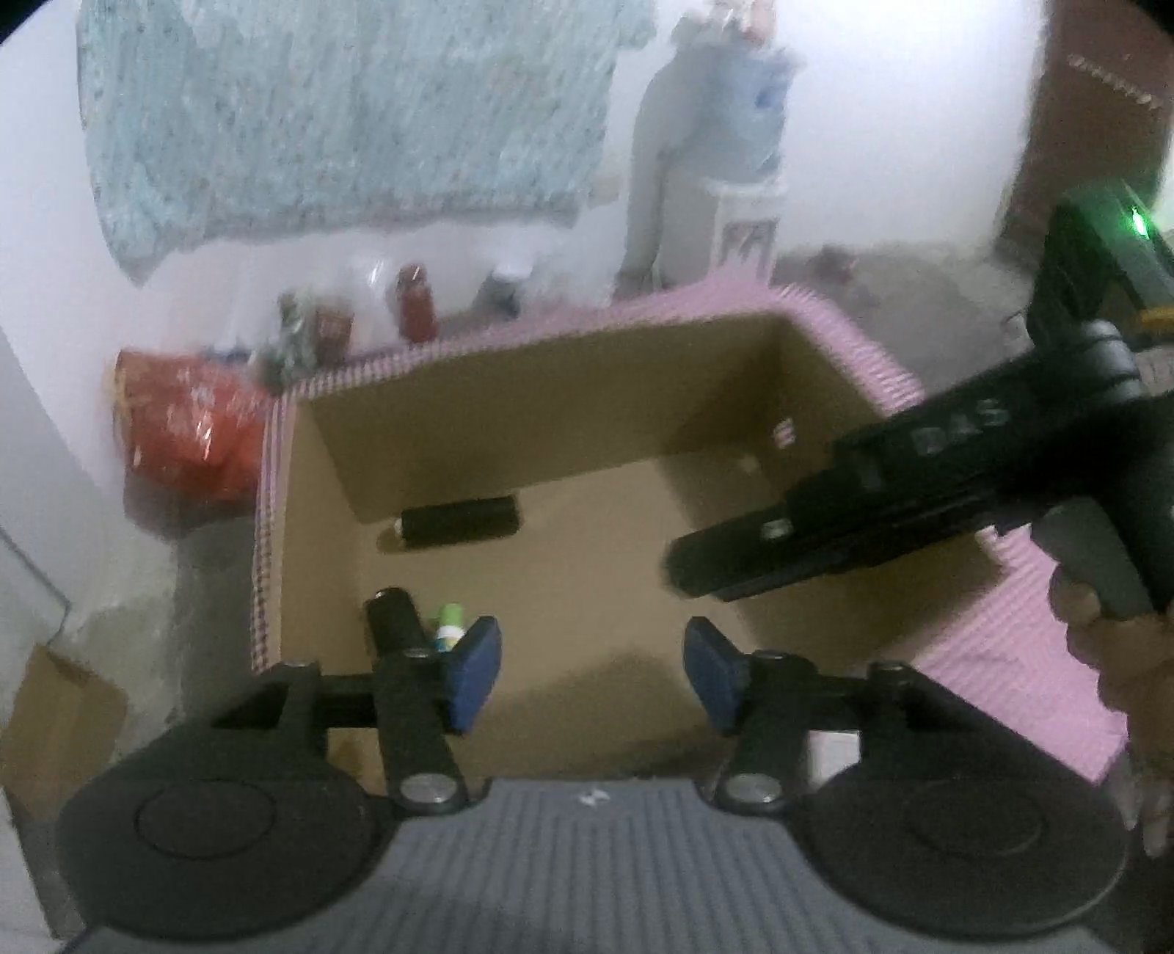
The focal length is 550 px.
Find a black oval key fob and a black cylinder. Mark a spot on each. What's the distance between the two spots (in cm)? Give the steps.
Black oval key fob: pixel (388, 613), depth ~ 29.7 cm
Black cylinder: pixel (459, 519), depth ~ 34.1 cm
Gap across the image ~ 6.3 cm
Depth gap = 34.1 - 29.7 = 4.4 cm
Distance = sqrt(gap across the image**2 + depth gap**2) = sqrt(6.3**2 + 4.4**2) = 7.7 cm
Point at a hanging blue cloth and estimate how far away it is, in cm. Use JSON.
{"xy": [352, 110], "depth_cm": 91.0}
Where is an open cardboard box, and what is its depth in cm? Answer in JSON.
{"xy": [557, 388], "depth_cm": 32.9}
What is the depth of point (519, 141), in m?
1.140
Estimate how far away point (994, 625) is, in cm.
30.5
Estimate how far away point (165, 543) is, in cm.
85.8
